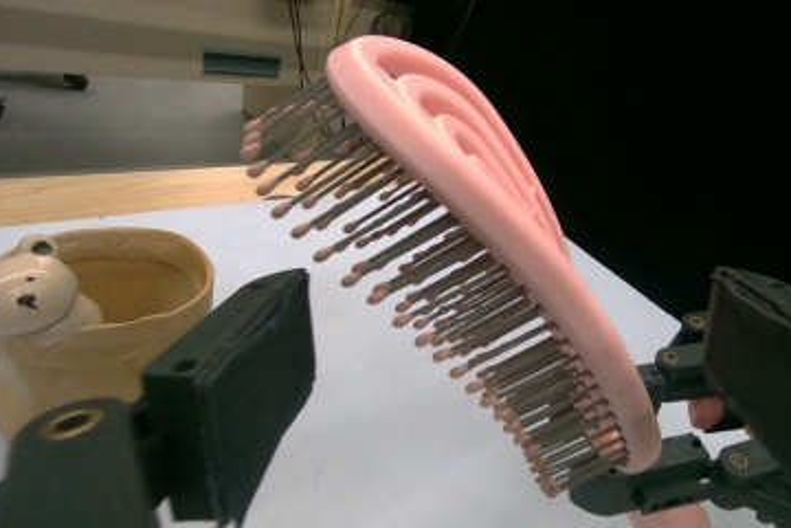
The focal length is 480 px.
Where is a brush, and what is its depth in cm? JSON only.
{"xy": [390, 141], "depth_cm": 6.5}
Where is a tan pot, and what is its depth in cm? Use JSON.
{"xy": [143, 269], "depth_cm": 23.0}
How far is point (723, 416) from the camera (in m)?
0.17
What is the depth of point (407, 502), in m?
0.24
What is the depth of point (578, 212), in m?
1.43
